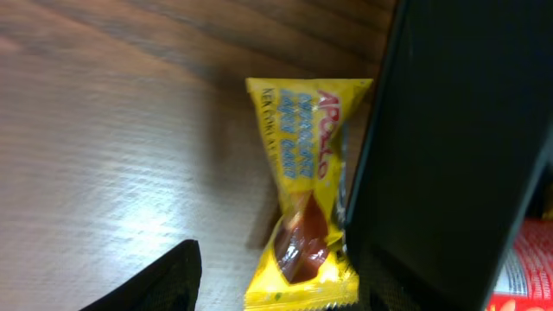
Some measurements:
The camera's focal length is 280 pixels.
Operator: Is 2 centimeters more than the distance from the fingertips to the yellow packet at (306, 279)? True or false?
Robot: false
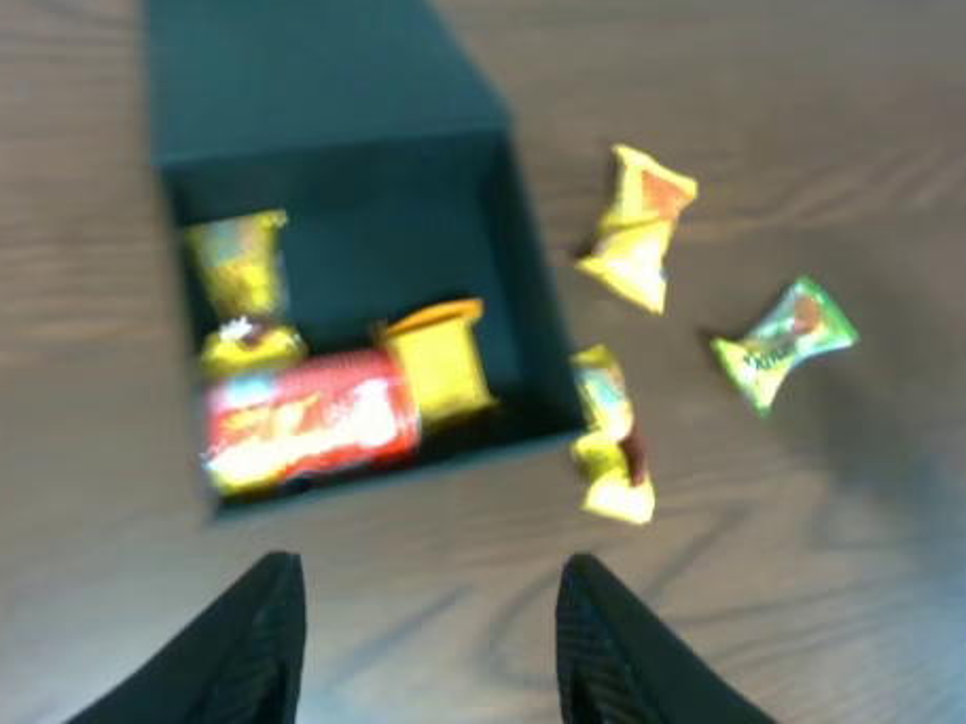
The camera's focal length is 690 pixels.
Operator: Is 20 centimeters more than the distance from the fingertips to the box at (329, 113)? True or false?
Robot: false
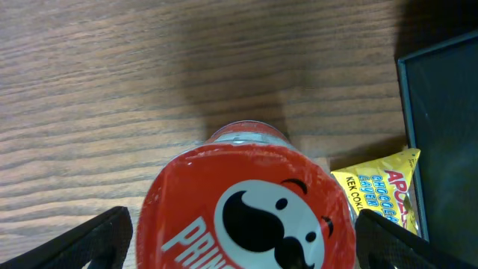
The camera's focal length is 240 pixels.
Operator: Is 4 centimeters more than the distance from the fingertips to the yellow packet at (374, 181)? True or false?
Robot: false
